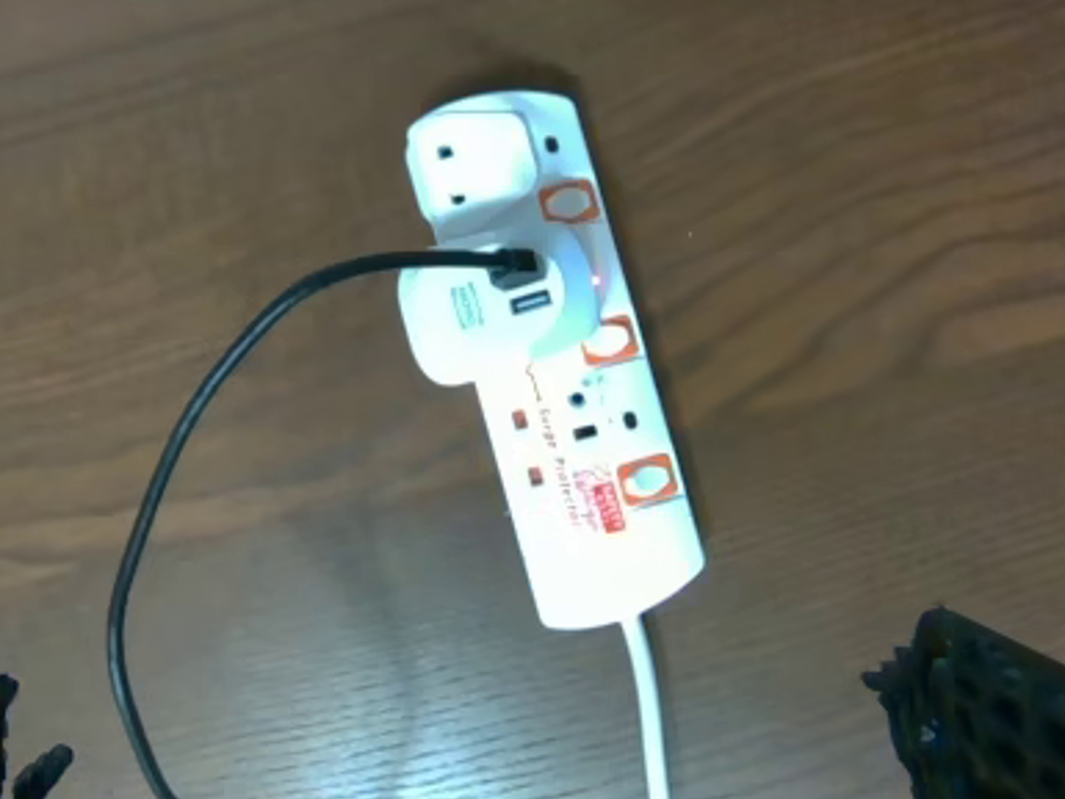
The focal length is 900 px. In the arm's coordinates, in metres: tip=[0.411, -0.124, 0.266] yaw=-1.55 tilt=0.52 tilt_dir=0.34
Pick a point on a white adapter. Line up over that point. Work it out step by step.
White adapter: pixel (529, 338)
Spot straight below the gripper: (534, 523)
Offset right in the picture ~ 0.000 m
Offset up in the picture ~ 0.066 m
Picture right, in the arm's axes = (cos(yaw), sin(yaw)) = (cos(-1.55), sin(-1.55)) = (0.021, -1.000)
Picture up, in the arm's axes = (-sin(yaw), cos(yaw)) = (1.000, 0.021)
Move = offset right * picture right + offset up * picture up = 0.000 * (0.021, -1.000) + 0.066 * (1.000, 0.021) = (0.066, 0.001) m
New position = tip + move = (0.411, -0.124) + (0.066, 0.001) = (0.477, -0.123) m
Distance to move = sqrt(0.066**2 + 0.001**2) = 0.066 m
Lined up before moving (within 0.02 m)? 0.066 >= 0.02, so no
